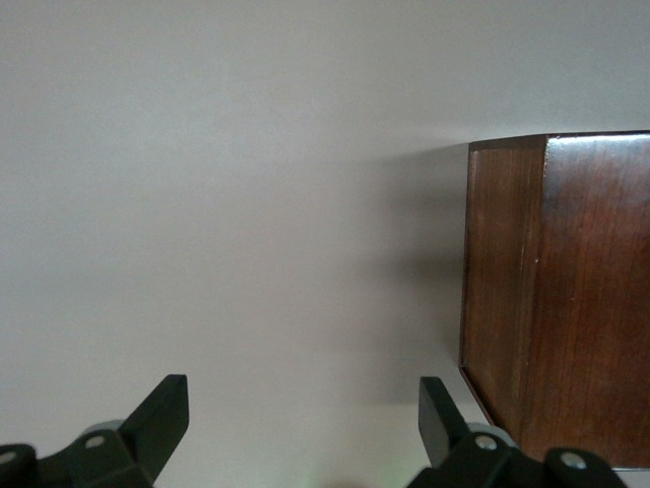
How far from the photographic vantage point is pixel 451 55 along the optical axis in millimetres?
525

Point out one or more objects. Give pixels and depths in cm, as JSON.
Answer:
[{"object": "box", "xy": [559, 295], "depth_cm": 37.0}]

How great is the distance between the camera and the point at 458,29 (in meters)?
0.52

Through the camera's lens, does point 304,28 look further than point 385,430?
No

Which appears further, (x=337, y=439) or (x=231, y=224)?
(x=337, y=439)

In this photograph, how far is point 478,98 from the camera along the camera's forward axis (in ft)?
1.75

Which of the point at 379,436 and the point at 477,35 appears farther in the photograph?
the point at 379,436

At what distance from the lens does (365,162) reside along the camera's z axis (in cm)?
55.9

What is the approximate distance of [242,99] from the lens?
1.794 ft

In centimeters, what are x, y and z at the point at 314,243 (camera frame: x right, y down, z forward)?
(-2.1, -0.7, 58.7)

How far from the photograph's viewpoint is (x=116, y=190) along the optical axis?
0.58 meters

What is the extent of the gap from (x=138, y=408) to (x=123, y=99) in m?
0.55

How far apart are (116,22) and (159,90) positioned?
0.10 metres

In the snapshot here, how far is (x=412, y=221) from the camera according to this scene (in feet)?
1.89

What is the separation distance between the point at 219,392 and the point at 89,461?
593 mm

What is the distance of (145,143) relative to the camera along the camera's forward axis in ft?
1.85

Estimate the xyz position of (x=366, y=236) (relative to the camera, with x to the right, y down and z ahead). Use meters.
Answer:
(0.056, -0.018, 0.582)

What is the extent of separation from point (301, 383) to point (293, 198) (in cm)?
29.9
